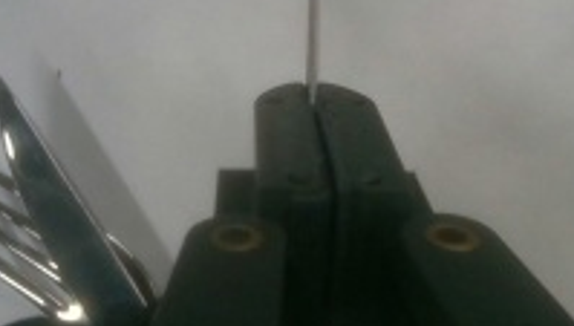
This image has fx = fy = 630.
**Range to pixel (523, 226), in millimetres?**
141

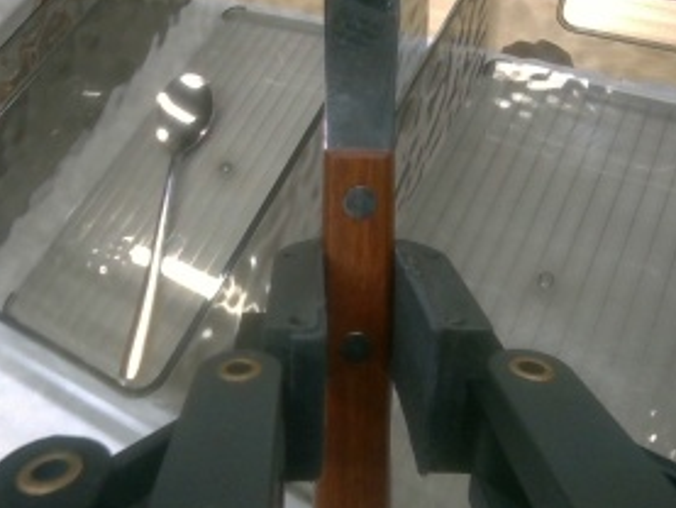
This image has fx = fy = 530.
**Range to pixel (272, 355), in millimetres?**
71

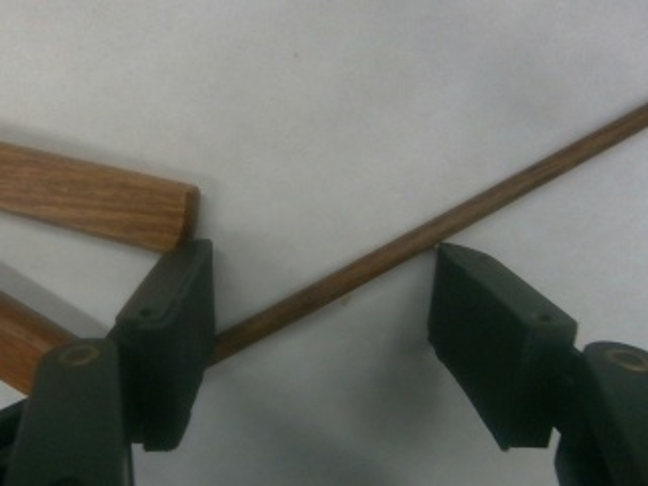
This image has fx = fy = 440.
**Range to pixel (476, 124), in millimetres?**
106

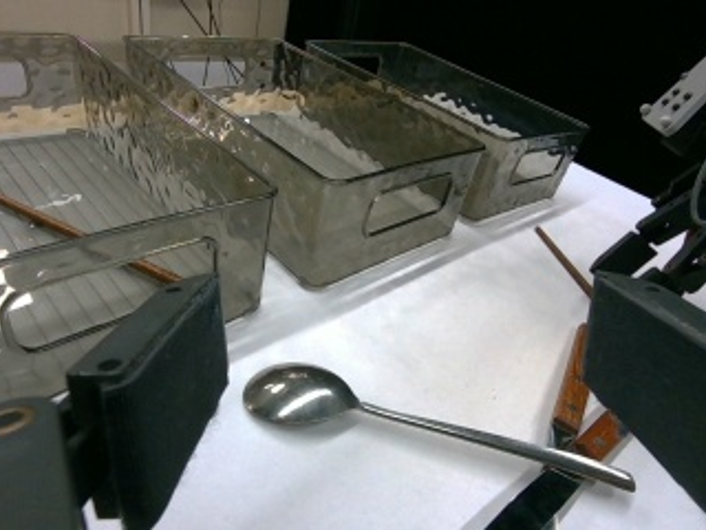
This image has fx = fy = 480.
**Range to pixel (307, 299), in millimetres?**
288

